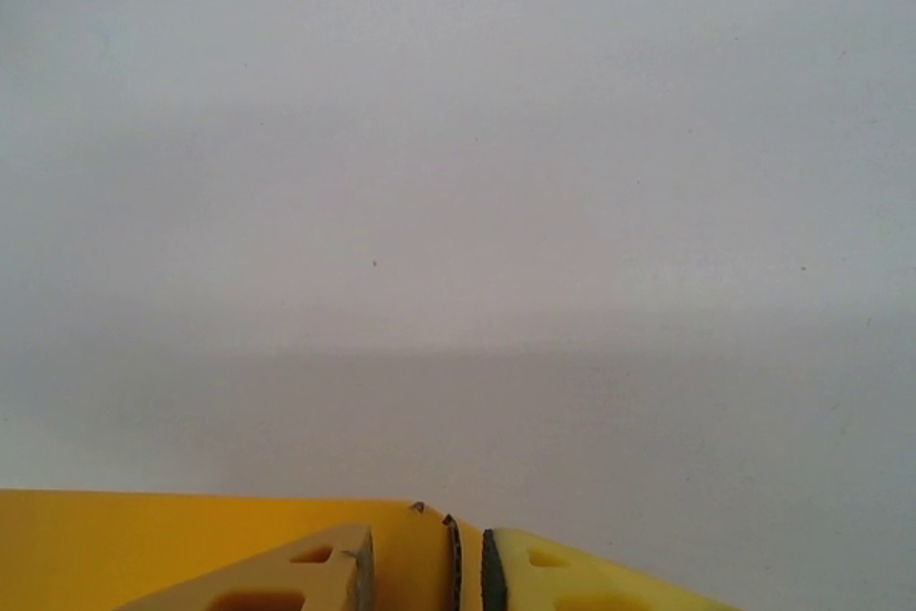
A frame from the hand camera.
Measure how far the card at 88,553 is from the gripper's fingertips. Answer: 8.6 cm in a straight line.
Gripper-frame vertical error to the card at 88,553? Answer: It's 2.8 cm down.
